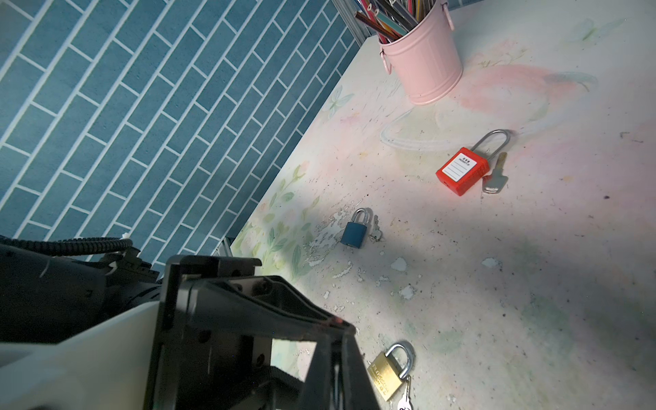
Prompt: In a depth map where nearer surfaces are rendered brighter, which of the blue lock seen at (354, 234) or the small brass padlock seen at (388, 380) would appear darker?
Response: The blue lock.

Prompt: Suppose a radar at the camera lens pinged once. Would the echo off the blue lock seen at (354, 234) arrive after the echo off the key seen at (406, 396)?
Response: Yes.

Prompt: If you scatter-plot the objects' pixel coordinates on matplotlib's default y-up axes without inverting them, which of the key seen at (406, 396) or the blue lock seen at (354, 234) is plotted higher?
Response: The key.

